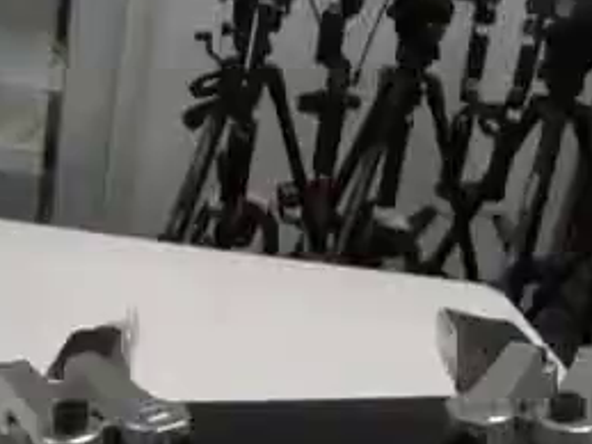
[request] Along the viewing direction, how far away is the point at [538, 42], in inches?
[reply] Estimated at 55.4in.
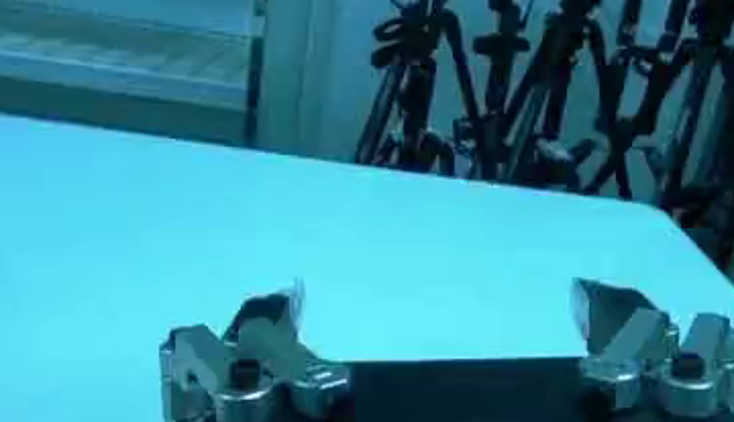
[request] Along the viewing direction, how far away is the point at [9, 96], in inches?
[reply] Estimated at 59.4in.
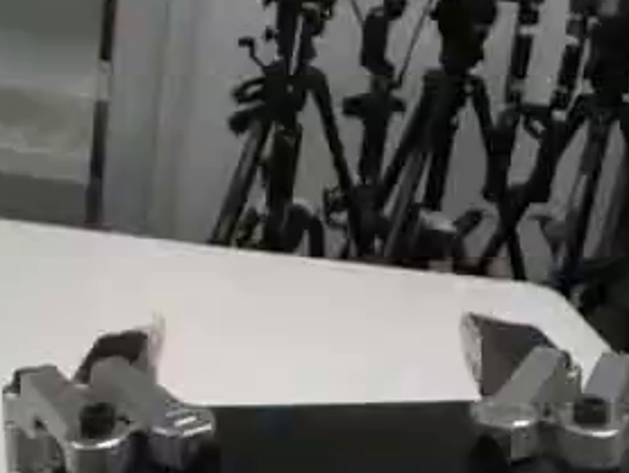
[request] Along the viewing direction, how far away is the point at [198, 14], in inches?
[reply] Estimated at 61.0in.
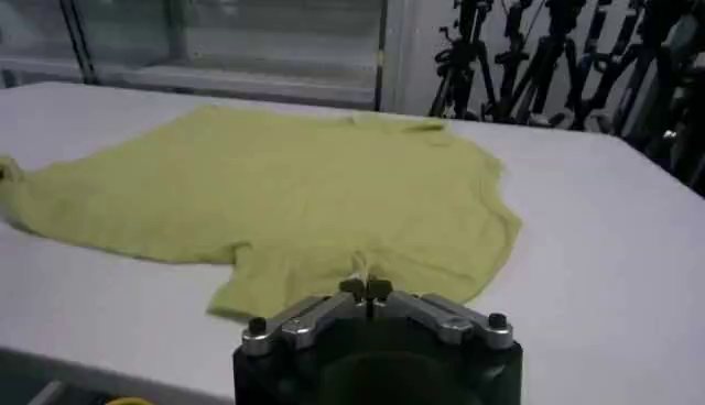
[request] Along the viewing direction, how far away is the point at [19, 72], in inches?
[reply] Estimated at 42.3in.
